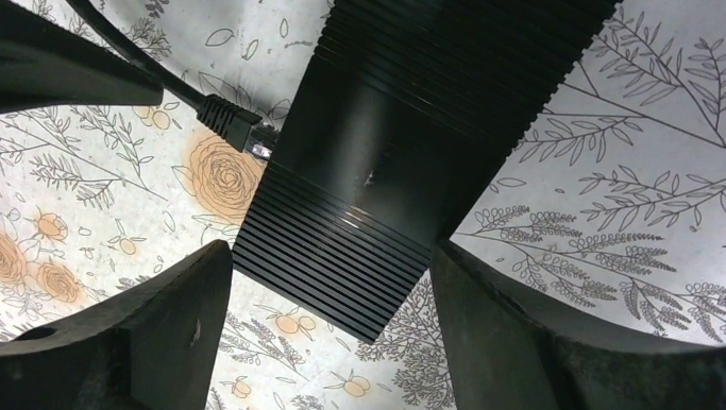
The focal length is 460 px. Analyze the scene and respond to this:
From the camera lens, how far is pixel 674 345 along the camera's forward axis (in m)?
0.068

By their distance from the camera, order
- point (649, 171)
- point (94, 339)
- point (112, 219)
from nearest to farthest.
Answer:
point (94, 339) → point (649, 171) → point (112, 219)

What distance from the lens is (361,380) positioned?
0.229m

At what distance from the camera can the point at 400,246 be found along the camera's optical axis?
0.156 meters

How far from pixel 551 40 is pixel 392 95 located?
4.3 centimetres

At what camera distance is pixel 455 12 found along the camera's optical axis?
0.120 meters

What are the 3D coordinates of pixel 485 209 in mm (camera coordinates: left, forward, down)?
(-45, 173, 2)

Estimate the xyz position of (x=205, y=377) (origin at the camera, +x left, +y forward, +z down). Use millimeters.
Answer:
(41, 117, 45)

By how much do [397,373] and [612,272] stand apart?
10.4 centimetres

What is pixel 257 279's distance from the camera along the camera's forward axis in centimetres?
17.4

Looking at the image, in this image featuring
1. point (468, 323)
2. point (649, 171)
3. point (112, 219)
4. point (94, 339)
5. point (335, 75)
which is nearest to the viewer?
point (94, 339)

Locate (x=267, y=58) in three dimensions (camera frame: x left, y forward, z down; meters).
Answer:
(0.035, 0.165, -0.054)

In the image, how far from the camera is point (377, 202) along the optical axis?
150 millimetres

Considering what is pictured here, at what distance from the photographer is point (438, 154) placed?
0.454ft

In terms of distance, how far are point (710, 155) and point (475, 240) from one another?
78 mm

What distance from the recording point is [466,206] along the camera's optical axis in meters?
0.144

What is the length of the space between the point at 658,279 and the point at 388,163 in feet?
0.358

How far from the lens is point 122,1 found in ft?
0.547

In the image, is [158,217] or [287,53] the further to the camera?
[158,217]

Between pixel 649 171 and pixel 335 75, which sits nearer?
pixel 335 75

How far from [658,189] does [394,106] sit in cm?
9.4

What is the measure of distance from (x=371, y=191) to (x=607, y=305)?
0.341ft

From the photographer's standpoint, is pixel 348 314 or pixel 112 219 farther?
pixel 112 219
